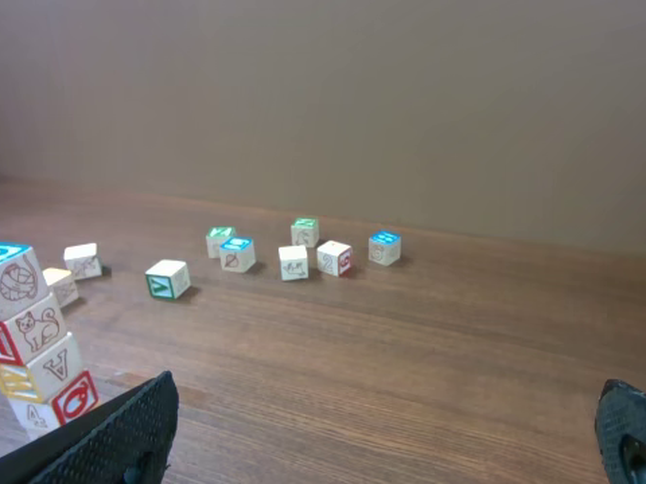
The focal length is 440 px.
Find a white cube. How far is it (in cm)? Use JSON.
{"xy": [291, 254], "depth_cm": 49.6}
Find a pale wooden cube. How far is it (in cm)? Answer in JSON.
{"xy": [78, 254], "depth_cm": 48.3}
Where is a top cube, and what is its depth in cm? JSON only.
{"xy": [4, 287], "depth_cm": 22.4}
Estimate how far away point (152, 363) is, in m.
0.373
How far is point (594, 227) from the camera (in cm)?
58.0
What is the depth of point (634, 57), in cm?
48.8
